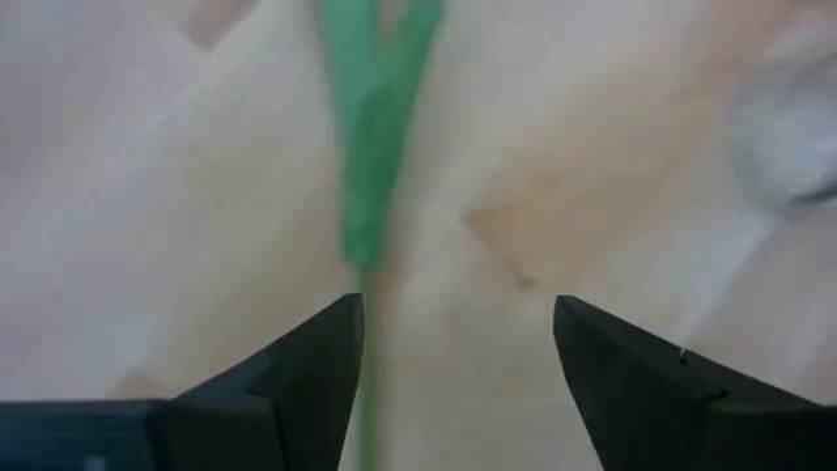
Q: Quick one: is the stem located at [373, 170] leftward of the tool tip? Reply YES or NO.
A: YES
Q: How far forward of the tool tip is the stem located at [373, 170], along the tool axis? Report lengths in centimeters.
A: Close to 4.0 cm.
